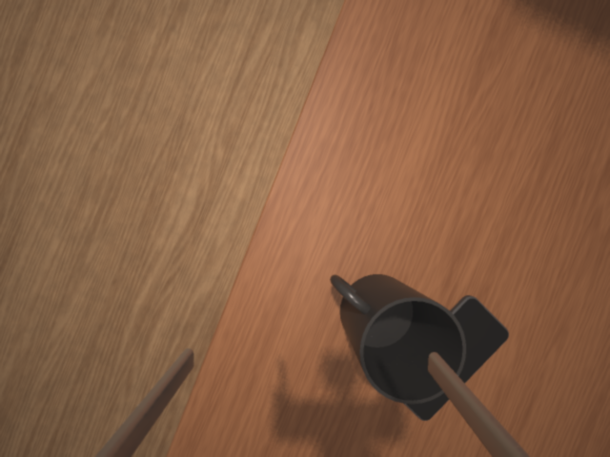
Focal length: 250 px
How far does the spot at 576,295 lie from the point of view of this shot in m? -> 0.313 m
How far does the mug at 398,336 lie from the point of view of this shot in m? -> 0.301 m
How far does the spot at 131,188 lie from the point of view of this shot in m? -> 0.895 m
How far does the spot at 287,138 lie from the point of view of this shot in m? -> 0.912 m
